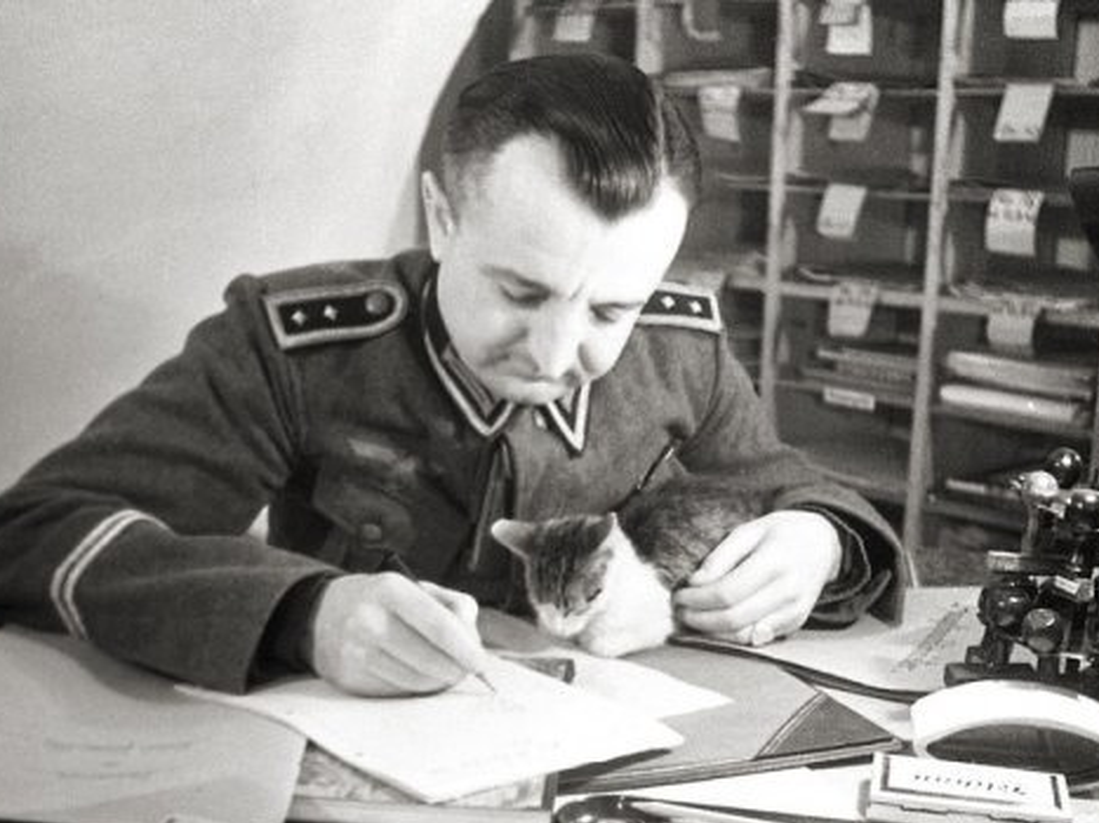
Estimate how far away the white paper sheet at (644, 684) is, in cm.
85.7
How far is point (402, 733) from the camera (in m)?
0.746
